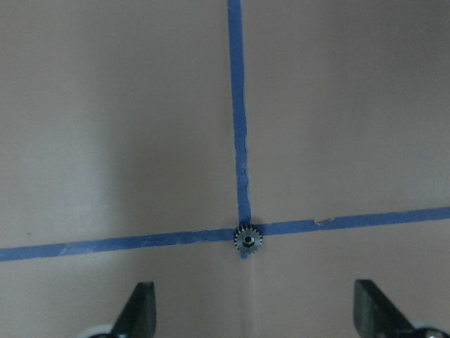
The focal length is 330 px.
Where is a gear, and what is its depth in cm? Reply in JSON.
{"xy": [247, 236], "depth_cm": 25.4}
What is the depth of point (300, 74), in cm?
24.0
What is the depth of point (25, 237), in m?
0.247
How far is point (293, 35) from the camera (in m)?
0.235
